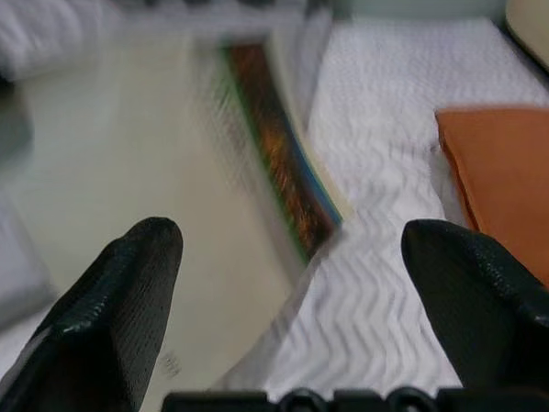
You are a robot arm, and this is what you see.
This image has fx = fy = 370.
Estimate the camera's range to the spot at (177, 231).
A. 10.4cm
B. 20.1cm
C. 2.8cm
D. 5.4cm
A.
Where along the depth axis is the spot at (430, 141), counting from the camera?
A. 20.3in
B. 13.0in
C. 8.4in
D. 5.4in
A.
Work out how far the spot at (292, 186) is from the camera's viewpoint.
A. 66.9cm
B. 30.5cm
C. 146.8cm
B.
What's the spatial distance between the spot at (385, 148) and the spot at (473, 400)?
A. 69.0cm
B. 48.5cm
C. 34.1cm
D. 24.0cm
B.
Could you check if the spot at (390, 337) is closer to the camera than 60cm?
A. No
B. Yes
B.
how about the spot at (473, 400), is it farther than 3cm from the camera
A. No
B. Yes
B.
